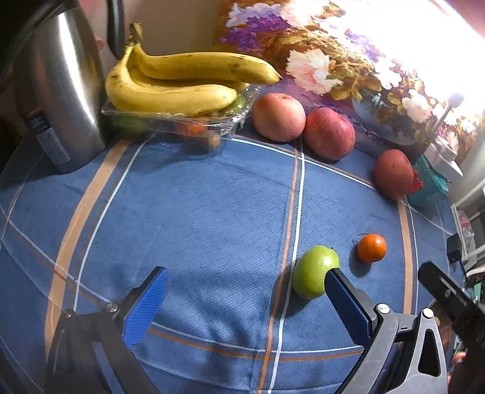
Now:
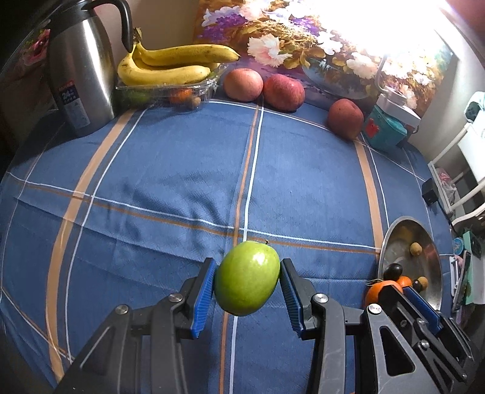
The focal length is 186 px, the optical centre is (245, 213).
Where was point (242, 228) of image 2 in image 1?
[275, 350]
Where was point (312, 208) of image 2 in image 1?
hidden
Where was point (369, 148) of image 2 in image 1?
[410, 208]
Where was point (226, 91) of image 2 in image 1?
[256, 125]
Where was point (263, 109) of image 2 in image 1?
[303, 158]
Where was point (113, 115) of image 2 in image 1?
[103, 144]
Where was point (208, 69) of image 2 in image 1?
[233, 92]
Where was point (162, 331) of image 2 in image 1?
on the gripper
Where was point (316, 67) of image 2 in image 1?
[368, 102]
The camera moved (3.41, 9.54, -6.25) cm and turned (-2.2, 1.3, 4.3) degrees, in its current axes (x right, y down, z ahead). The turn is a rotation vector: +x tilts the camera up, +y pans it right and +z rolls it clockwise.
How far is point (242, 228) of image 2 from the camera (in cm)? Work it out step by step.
In image 1: (275, 350)
Lens distortion: too large to triangulate
Depth by eye ≈ 19.6 cm
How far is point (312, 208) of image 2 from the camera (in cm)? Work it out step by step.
In image 1: hidden, so can't triangulate
Depth by eye ≈ 22.2 cm
